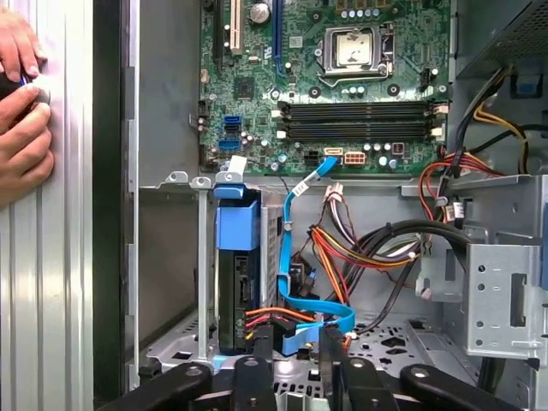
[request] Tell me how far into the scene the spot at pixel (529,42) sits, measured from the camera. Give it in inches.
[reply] around 10.0 inches
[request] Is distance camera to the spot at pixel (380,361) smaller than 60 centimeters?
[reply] yes
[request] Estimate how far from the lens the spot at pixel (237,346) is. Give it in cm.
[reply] around 21.2 centimeters
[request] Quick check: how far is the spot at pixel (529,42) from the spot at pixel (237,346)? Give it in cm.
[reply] around 30.5 centimeters
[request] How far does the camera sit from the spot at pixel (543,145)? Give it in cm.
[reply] around 30.9 centimeters
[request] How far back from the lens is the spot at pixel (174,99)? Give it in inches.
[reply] around 12.2 inches
